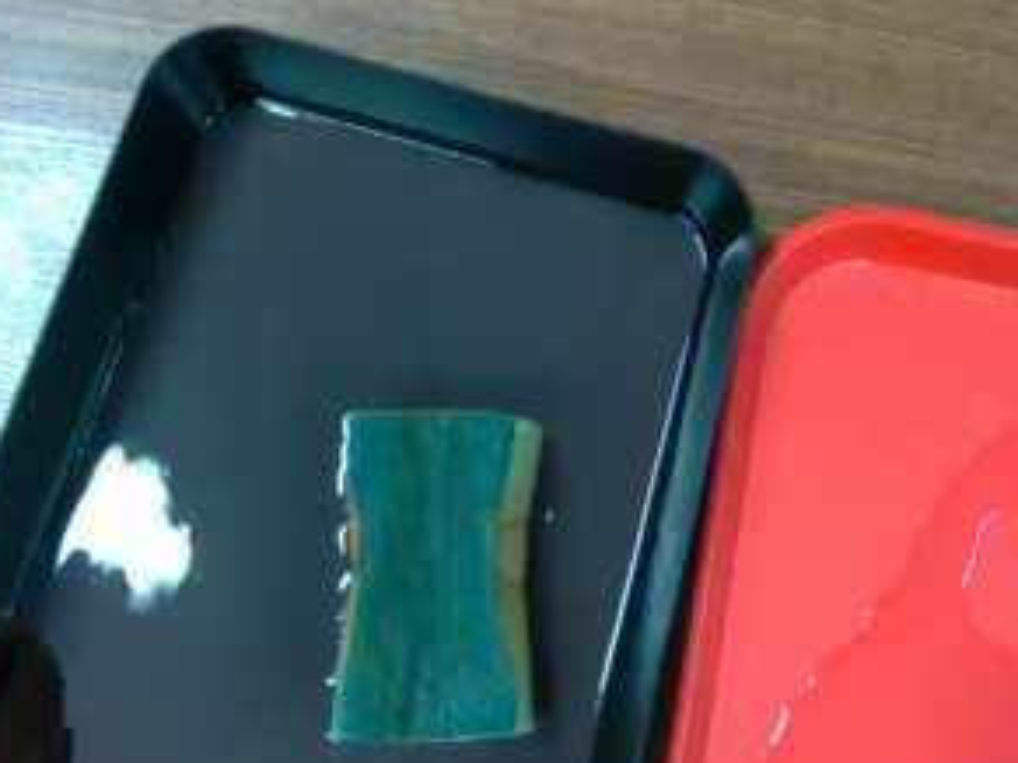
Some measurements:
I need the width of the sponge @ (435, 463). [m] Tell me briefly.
Edge to edge, the sponge @ (435, 463) spans 0.047 m.
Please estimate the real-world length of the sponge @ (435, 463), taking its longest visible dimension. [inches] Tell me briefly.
The longest measurement of the sponge @ (435, 463) is around 3.5 in.
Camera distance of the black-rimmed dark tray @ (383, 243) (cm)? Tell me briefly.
The z-distance from the camera to the black-rimmed dark tray @ (383, 243) is 36.8 cm.
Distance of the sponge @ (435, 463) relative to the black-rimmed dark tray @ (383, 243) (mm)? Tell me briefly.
Between the black-rimmed dark tray @ (383, 243) and the sponge @ (435, 463), the distance is 81 mm.
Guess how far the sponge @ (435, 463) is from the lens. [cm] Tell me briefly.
From where the picture was taken, the sponge @ (435, 463) is about 32.4 cm away.
